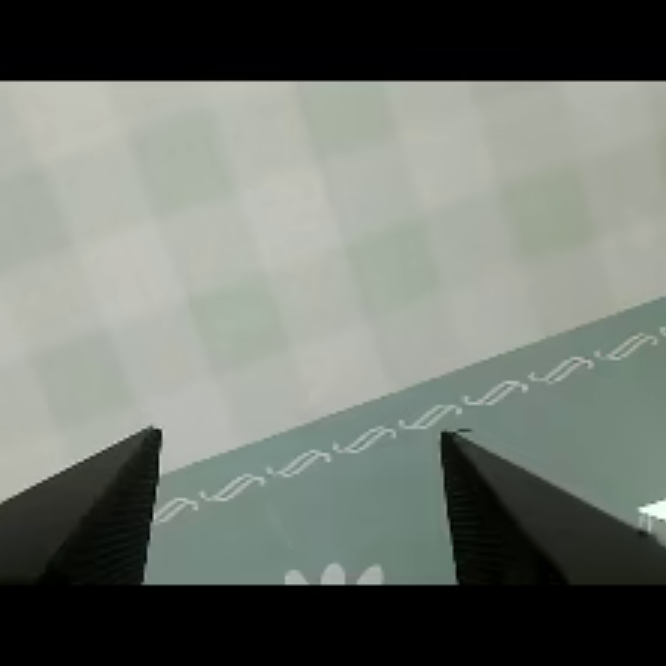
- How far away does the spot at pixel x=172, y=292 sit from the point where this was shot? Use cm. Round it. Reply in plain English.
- The picture puts the spot at pixel x=172, y=292 at a depth of 33 cm.
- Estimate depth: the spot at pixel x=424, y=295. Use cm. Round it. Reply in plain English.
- The spot at pixel x=424, y=295 has a depth from the camera of 35 cm.
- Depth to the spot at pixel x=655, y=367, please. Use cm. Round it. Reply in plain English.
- The distance between the lens and the spot at pixel x=655, y=367 is 37 cm.
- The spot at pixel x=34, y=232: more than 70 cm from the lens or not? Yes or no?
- No
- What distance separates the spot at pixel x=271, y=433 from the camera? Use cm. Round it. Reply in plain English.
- The depth of the spot at pixel x=271, y=433 is 35 cm.
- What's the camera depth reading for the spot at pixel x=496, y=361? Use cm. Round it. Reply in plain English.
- The estimated depth of the spot at pixel x=496, y=361 from the camera is 36 cm.
